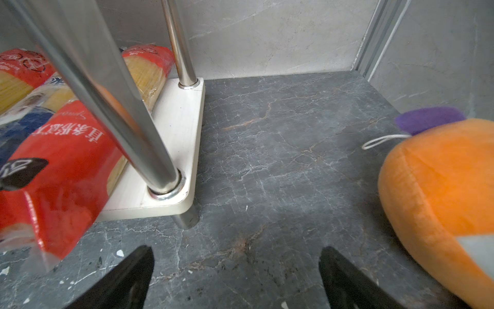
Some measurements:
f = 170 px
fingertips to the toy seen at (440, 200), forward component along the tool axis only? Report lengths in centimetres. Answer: 2.0 centimetres.
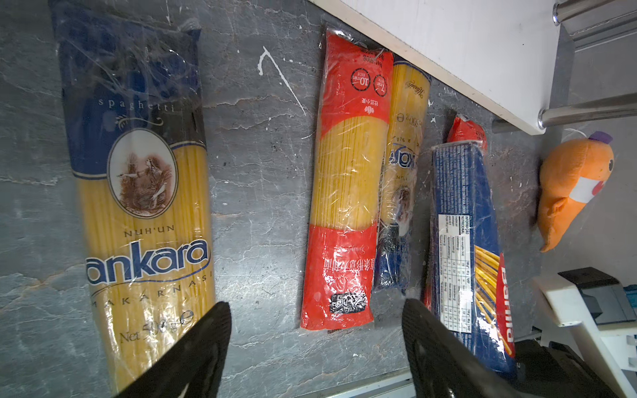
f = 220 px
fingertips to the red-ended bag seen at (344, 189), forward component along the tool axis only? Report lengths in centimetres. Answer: 14.2 centimetres.
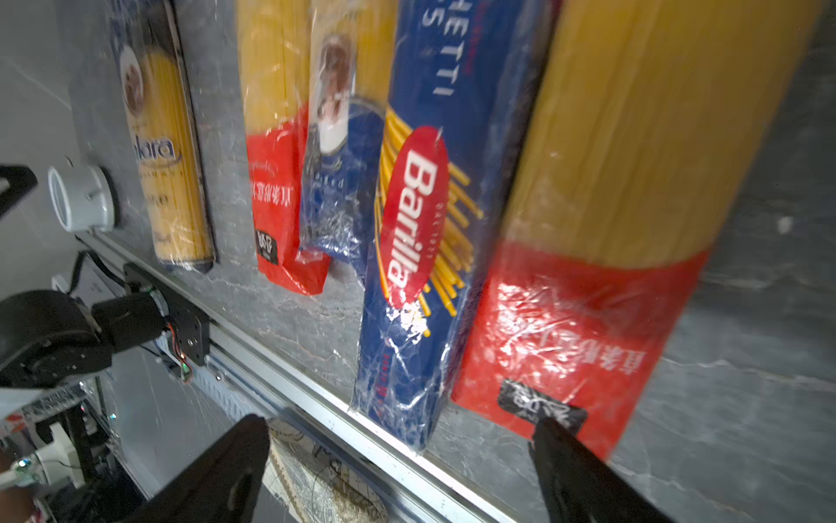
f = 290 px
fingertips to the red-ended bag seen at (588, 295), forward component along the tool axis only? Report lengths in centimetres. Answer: 4.4 centimetres.
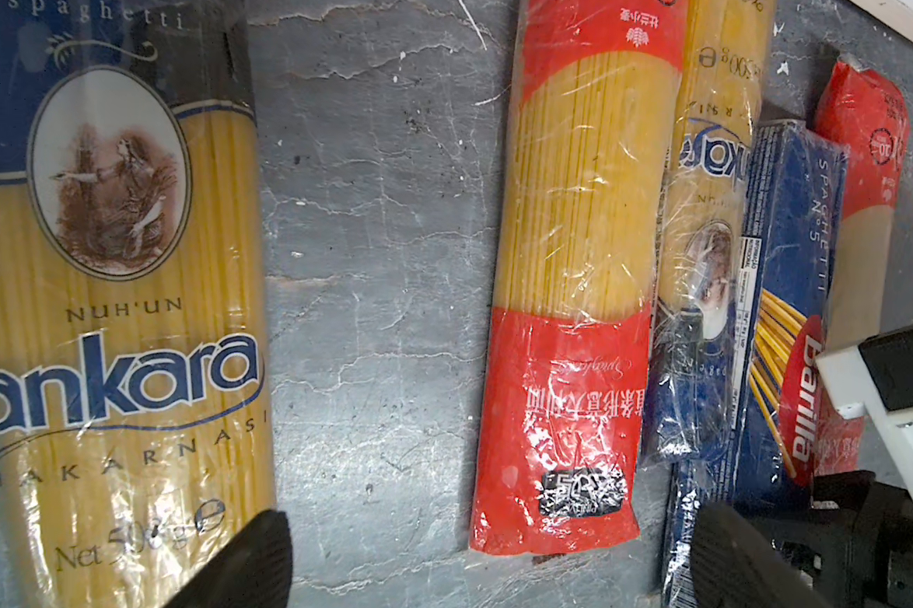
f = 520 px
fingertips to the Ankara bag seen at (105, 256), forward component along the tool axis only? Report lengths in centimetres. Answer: 7.3 centimetres.
